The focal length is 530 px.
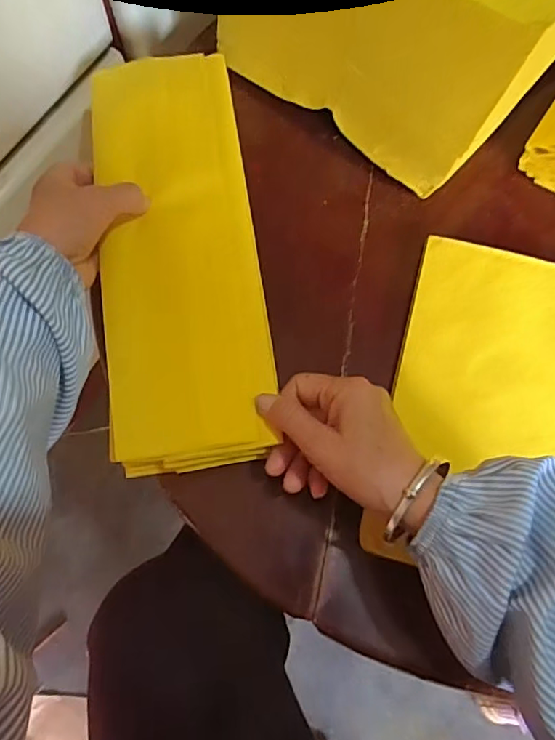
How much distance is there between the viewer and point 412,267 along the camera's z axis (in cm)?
47.4

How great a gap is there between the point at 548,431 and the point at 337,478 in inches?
7.72

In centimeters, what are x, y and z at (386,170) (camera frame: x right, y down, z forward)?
(10.0, -18.3, 49.0)

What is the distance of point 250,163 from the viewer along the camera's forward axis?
1.643ft

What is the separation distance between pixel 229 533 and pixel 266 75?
16.54 inches

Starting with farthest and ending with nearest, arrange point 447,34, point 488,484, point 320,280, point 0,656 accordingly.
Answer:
point 320,280, point 447,34, point 488,484, point 0,656

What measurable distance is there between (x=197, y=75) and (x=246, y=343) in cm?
25.1

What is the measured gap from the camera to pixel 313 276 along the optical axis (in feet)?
1.521

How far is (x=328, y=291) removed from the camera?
46.0cm

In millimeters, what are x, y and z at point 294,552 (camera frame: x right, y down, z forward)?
(13, 134, 392)

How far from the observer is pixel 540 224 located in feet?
1.694

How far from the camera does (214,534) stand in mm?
394

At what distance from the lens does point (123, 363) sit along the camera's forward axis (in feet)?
1.213

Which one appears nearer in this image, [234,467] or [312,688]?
[234,467]

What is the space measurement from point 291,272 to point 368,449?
198 mm

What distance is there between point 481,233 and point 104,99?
1.225 feet

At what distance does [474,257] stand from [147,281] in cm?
27.1

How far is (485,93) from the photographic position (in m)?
0.377

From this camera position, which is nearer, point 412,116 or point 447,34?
point 447,34

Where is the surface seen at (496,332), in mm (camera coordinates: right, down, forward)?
(178, -30, 432)

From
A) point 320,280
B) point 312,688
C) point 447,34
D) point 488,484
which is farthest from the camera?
point 312,688

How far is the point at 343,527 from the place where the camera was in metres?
0.393

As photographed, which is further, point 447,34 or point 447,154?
point 447,154
